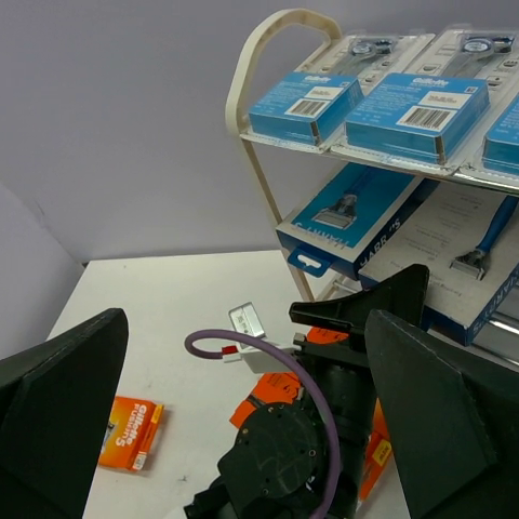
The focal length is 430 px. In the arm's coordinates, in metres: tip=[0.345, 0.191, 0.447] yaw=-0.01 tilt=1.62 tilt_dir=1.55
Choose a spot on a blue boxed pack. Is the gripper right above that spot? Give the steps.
Blue boxed pack: pixel (417, 118)
Spot straight below the gripper: below the picture
Offset right in the picture ~ 0.105 m
Offset up in the picture ~ 0.191 m
Picture right, in the arm's axes = (cos(yaw), sin(yaw)) = (cos(-0.01), sin(-0.01)) = (1.000, -0.010)
Picture up, in the arm's axes = (-sin(yaw), cos(yaw)) = (0.010, 1.000)
Move = offset right * picture right + offset up * picture up = 0.105 * (1.000, -0.010) + 0.191 * (0.010, 1.000) = (0.107, 0.190) m
Goal = tip + move = (0.345, 0.191) + (0.107, 0.190) = (0.452, 0.381) m
Length of the move = sqrt(0.107**2 + 0.190**2) = 0.218 m
Lined up (within 0.02 m)? 0.218 >= 0.02, so no
